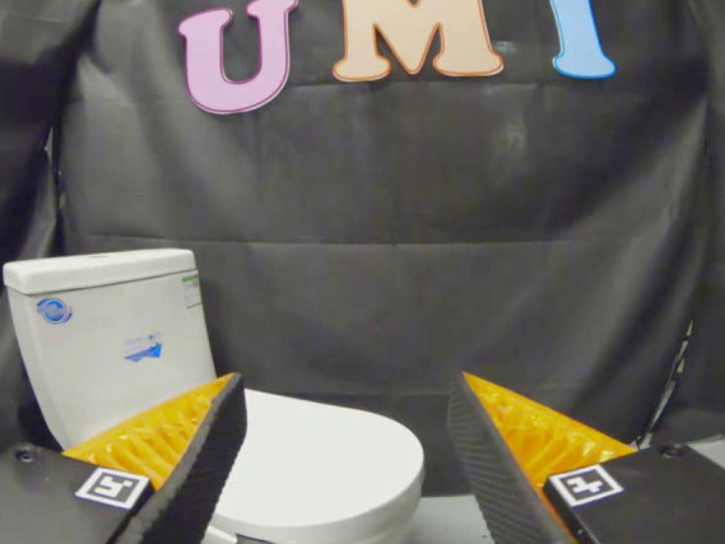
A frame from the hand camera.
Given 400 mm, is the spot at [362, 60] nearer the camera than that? No.
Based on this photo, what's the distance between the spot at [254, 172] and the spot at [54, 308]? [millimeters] 500
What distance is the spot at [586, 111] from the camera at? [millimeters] 691
